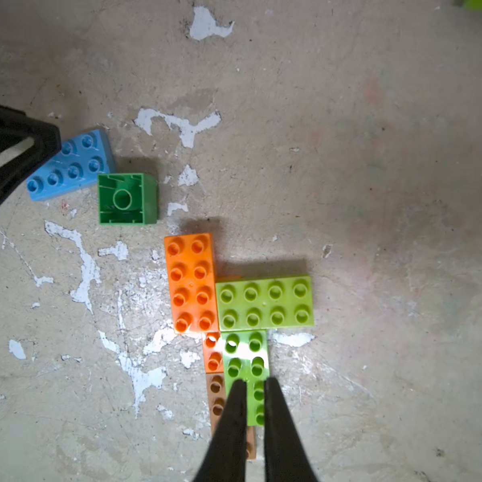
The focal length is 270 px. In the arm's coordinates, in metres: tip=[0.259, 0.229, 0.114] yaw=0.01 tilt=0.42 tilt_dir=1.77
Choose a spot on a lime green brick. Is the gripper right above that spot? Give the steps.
Lime green brick: at (265, 307)
Where the gripper would land: (264, 315)
Offset right in the image ≈ 0.001 m
Offset up in the image ≈ 0.006 m
Image right, in the arm's axes = (cos(yaw), sin(yaw)) = (cos(0.01), sin(0.01)) = (1.000, 0.010)
Image up, in the arm's axes = (-sin(yaw), cos(yaw)) = (-0.010, 1.000)
Move = offset right × image right + offset up × image up = 0.001 × (1.000, 0.010) + 0.006 × (-0.010, 1.000) = (0.001, 0.006) m
Goal = tip + move = (0.259, 0.229) + (0.001, 0.006) = (0.260, 0.235) m
Distance to move = √(0.001² + 0.006²) = 0.006 m
Lined up (within 0.02 m)? 0.006 < 0.02, so yes
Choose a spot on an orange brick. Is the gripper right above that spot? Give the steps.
Orange brick: at (190, 284)
Where the gripper would land: (264, 315)
Offset right in the image ≈ -0.050 m
Offset up in the image ≈ 0.018 m
Image right, in the arm's axes = (cos(yaw), sin(yaw)) = (cos(0.01), sin(0.01)) = (1.000, 0.010)
Image up, in the arm's axes = (-sin(yaw), cos(yaw)) = (-0.010, 1.000)
Move = offset right × image right + offset up × image up = -0.050 × (1.000, 0.010) + 0.018 × (-0.010, 1.000) = (-0.050, 0.017) m
Goal = tip + move = (0.259, 0.229) + (-0.050, 0.017) = (0.209, 0.246) m
Distance to move = √((-0.050)² + 0.017²) = 0.053 m
Lined up (within 0.02 m)? 0.053 ≥ 0.02, so no
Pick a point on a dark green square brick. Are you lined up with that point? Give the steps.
Dark green square brick: at (127, 199)
Where the gripper would land: (264, 315)
Offset right in the image ≈ -0.094 m
Offset up in the image ≈ 0.072 m
Image right, in the arm's axes = (cos(yaw), sin(yaw)) = (cos(0.01), sin(0.01)) = (1.000, 0.010)
Image up, in the arm's axes = (-sin(yaw), cos(yaw)) = (-0.010, 1.000)
Move = offset right × image right + offset up × image up = -0.094 × (1.000, 0.010) + 0.072 × (-0.010, 1.000) = (-0.095, 0.071) m
Goal = tip + move = (0.259, 0.229) + (-0.095, 0.071) = (0.164, 0.300) m
Distance to move = √((-0.095)² + 0.071²) = 0.119 m
Lined up (within 0.02 m)? 0.119 ≥ 0.02, so no
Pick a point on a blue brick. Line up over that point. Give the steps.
Blue brick: at (72, 165)
Where the gripper would land: (264, 315)
Offset right in the image ≈ -0.135 m
Offset up in the image ≈ 0.094 m
Image right, in the arm's axes = (cos(yaw), sin(yaw)) = (cos(0.01), sin(0.01)) = (1.000, 0.010)
Image up, in the arm's axes = (-sin(yaw), cos(yaw)) = (-0.010, 1.000)
Move = offset right × image right + offset up × image up = -0.135 × (1.000, 0.010) + 0.094 × (-0.010, 1.000) = (-0.136, 0.093) m
Goal = tip + move = (0.259, 0.229) + (-0.136, 0.093) = (0.123, 0.322) m
Distance to move = √((-0.136)² + 0.093²) = 0.165 m
Lined up before the move (within 0.02 m)? 0.165 ≥ 0.02, so no
